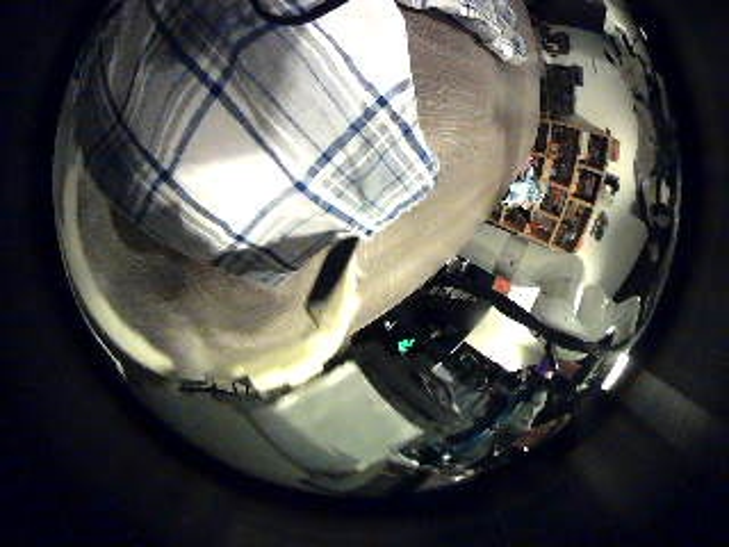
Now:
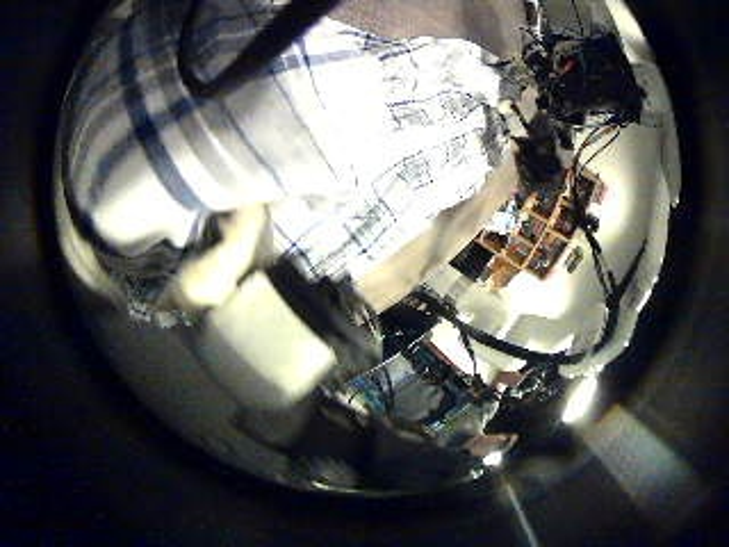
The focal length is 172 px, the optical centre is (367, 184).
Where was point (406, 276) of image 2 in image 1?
[442, 209]
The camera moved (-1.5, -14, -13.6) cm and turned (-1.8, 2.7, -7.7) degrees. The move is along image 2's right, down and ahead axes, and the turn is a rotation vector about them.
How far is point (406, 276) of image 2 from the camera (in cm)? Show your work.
Same point in image 1: (442, 209)
Lens distortion: too large to triangulate
Depth ≈ 28.2 cm
